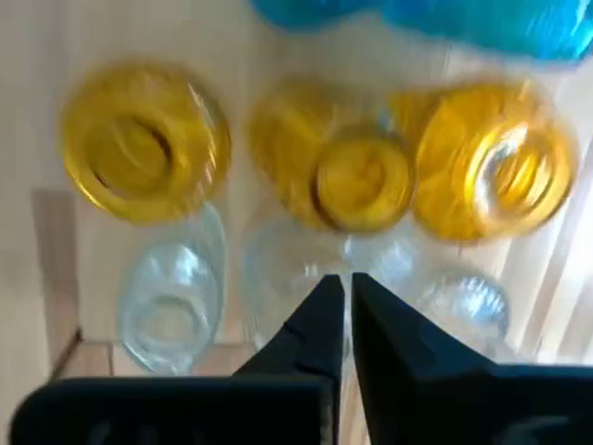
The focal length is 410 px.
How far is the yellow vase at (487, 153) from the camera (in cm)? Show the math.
True size ≈ 5.9 cm
Opposite edges: (474, 83), (503, 234)
Size in the image = √((503 − 474)² + (234 − 83)²) = 154 px
Distance = focal length × true size / size in the image = 410 × 5.9 / 154 = 15.7 cm
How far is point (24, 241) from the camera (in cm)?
26.2
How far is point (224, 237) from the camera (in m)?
0.241
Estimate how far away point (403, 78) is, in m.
0.228
